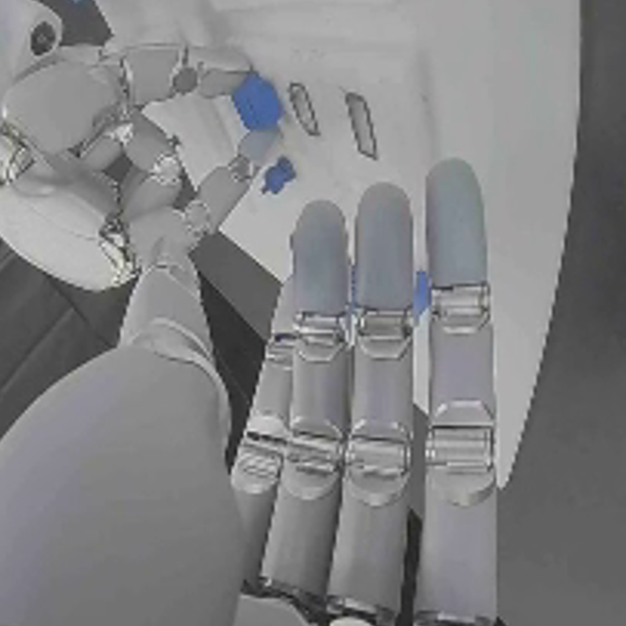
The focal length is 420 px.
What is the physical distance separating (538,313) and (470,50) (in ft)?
0.268

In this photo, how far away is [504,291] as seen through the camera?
16.8cm

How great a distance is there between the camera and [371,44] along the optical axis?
0.142m

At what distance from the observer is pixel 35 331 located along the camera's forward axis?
42.09 inches

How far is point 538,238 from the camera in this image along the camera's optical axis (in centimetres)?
13.8

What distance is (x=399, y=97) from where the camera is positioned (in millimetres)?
141

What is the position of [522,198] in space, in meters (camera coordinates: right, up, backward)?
(0.071, 0.030, -0.134)

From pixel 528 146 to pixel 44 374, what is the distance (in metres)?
1.381

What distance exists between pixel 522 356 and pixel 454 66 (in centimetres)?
10.2

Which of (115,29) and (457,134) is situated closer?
(457,134)

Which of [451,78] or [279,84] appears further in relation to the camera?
[279,84]

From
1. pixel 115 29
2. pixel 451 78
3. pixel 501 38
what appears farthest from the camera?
pixel 115 29

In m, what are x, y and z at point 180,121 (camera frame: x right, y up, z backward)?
(-0.104, 0.130, -0.323)

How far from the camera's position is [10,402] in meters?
1.078

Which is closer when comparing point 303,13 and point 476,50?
point 476,50

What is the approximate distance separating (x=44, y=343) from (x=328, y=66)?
1269 mm

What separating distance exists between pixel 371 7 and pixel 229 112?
16.5 cm

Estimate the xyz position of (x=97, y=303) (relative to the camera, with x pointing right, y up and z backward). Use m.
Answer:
(-0.658, 0.029, -1.162)

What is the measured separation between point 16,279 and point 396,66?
120.2 centimetres

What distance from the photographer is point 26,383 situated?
109.8 cm

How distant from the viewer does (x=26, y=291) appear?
3.306 ft

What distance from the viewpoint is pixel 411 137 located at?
0.149m

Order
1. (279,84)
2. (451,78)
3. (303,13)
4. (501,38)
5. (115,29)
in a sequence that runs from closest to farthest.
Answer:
(501,38)
(451,78)
(303,13)
(279,84)
(115,29)
